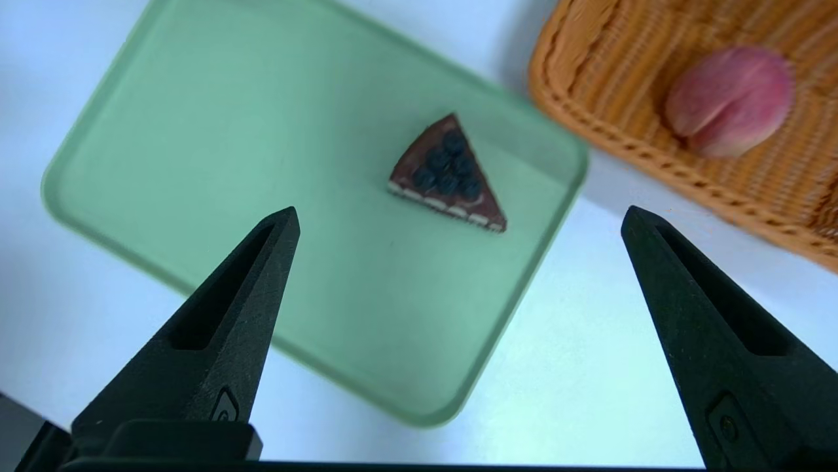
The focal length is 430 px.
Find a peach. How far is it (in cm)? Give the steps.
Location: (728, 100)
Opposite edges: (703, 59), (762, 141)
Apparent size = √((762 - 703)² + (141 - 59)²) = 101 px
Actual size ≈ 7.0 cm
Depth = focal length · actual size / apparent size = 430 · 7.0 / 101 = 29.8 cm
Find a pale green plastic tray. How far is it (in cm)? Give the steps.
Location: (266, 100)
Opposite edges: (113, 63), (522, 292)
Apparent size = √((522 - 113)² + (292 - 63)²) = 469 px
Actual size ≈ 38.9 cm
Depth = focal length · actual size / apparent size = 430 · 38.9 / 469 = 35.7 cm
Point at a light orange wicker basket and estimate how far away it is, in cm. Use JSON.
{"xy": [618, 46], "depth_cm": 35.0}
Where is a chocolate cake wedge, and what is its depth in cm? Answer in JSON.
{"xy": [437, 177], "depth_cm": 30.2}
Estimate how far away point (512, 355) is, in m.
0.34
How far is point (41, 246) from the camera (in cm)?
34.7
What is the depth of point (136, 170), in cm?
34.9
